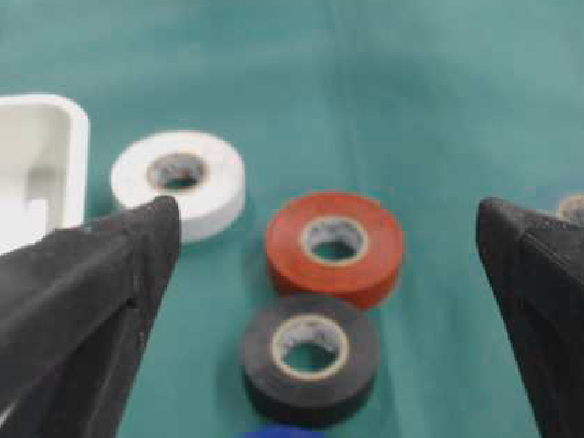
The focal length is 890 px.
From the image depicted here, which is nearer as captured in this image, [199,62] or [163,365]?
[163,365]

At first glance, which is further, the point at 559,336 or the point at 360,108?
the point at 360,108

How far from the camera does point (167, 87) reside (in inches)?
23.99

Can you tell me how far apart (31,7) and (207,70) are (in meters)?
0.162

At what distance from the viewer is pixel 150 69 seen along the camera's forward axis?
62.4 centimetres

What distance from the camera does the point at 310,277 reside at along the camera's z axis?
0.463m

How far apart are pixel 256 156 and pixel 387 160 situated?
8.2 cm

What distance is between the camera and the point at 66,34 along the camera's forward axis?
654 millimetres

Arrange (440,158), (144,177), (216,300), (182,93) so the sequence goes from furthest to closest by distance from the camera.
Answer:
(182,93), (440,158), (144,177), (216,300)

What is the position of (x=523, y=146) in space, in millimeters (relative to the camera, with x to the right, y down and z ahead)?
(150, -47, 571)

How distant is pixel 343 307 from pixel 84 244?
0.329m

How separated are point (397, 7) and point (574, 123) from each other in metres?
0.177

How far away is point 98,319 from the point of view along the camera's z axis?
0.125 metres

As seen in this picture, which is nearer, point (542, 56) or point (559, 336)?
point (559, 336)

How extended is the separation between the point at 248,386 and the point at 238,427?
0.019 metres

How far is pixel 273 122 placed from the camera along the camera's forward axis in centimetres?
58.5

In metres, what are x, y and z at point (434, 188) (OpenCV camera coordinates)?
(0.087, -0.019, 0.542)

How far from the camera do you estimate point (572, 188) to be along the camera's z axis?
1.701 ft

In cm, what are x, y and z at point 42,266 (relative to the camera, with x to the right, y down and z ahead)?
(-3.3, 0.6, 11.9)

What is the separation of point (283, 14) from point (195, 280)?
270 millimetres

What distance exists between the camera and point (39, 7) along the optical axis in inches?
26.78

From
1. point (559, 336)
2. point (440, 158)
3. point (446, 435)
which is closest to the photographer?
point (559, 336)

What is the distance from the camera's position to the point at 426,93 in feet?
1.997
